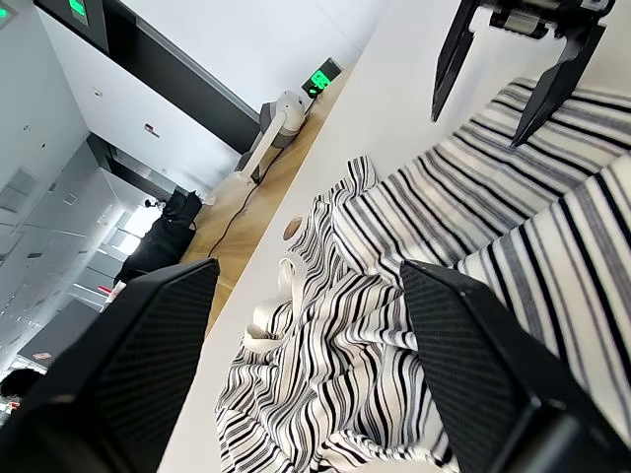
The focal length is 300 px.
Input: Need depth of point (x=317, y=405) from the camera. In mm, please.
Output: 221
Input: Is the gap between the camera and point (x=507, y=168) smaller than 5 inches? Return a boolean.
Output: false
